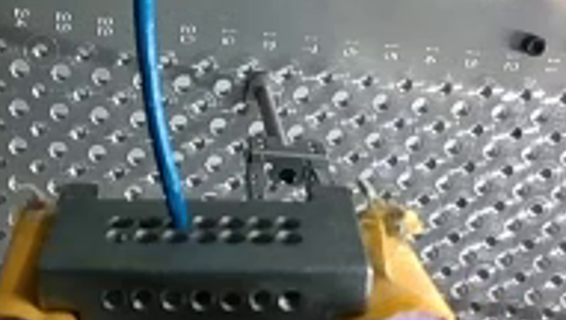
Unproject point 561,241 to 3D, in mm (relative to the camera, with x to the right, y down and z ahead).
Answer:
(146, 43, 485)

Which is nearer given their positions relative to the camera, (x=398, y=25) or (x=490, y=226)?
(x=398, y=25)

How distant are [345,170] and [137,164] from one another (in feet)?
0.348

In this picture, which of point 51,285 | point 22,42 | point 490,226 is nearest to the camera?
point 51,285

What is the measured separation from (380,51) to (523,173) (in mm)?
100

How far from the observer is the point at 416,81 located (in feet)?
1.464

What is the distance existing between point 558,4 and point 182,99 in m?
0.186

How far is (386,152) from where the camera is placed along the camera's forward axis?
45.7 centimetres

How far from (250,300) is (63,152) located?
0.340m

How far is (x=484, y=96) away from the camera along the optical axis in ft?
1.486

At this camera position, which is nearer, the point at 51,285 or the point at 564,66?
the point at 51,285

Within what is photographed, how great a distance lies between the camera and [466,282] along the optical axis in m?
0.487

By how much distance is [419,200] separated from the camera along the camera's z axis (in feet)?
1.541

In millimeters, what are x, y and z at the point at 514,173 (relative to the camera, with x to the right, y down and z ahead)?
(118, 7, 468)

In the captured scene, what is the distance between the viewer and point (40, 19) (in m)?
0.415

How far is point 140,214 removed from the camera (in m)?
0.122

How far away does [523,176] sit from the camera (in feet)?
1.541

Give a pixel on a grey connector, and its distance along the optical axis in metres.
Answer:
(200,250), 0.117 metres
